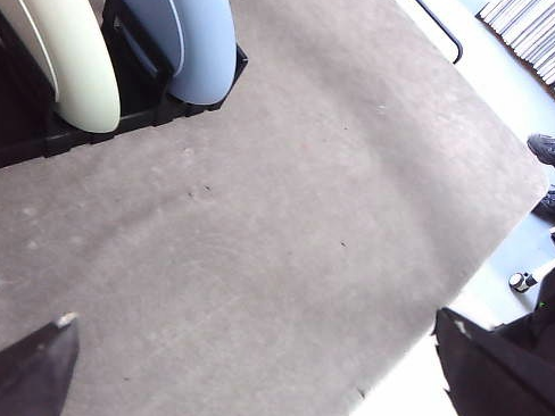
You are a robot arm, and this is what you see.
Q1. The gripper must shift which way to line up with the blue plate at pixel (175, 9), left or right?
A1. Confirmed: left.

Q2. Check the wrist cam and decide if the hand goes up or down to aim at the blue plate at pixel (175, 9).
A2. Shift up.

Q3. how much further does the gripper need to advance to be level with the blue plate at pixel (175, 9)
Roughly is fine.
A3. Estimated 13 in.

